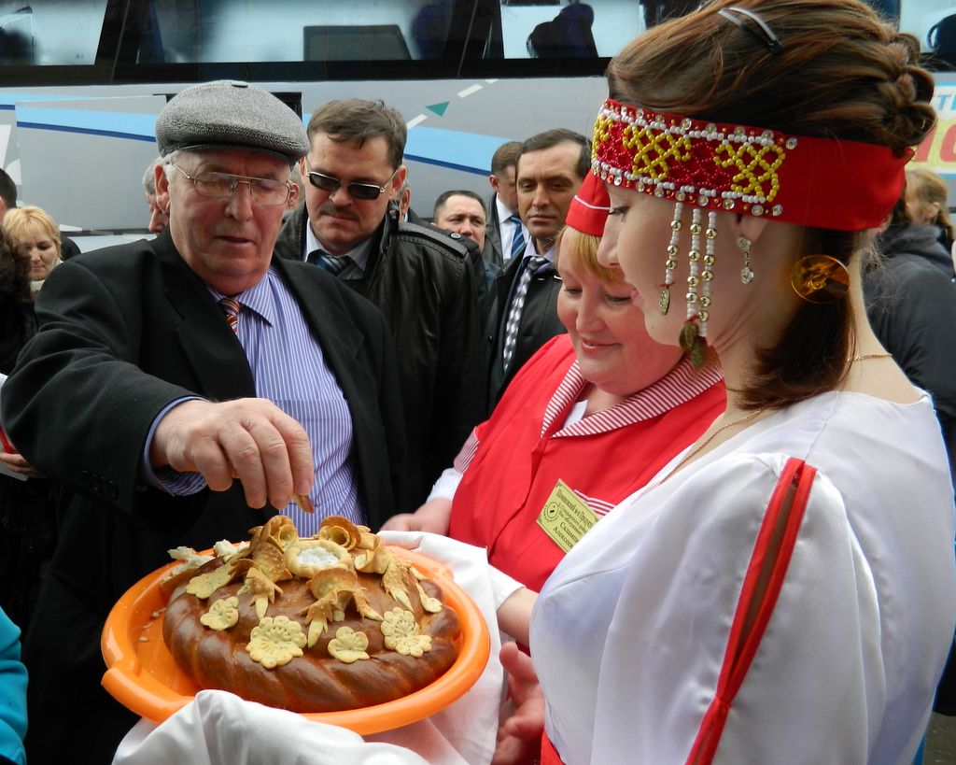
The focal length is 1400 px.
- d(the eyeglasses at 232,184, the gray flat cap at 231,121): 0.1 m
- d(the man wearing sunglasses at 394,274, the round bread loaf at 312,621): 1.4 m
- the orange tray camera range: 1.4 m
- longest extent of the round bread loaf: 0.3 m
- distance camera to the man wearing sunglasses at 394,274: 2.7 m
- the eyeglasses at 232,184 distance to camera: 1.9 m
